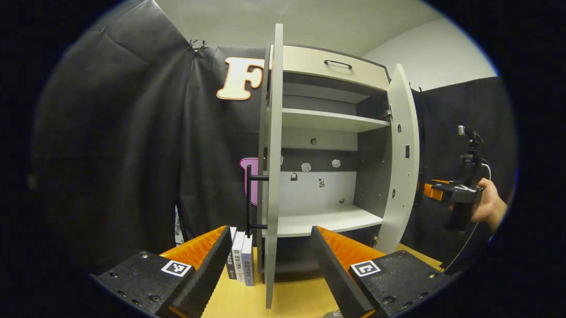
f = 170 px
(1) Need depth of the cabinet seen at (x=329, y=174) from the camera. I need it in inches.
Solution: 29.3 inches.
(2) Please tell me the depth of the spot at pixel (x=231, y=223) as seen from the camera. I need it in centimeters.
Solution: 77.2 centimeters.
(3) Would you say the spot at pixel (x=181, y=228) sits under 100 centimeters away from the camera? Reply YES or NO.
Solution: YES.
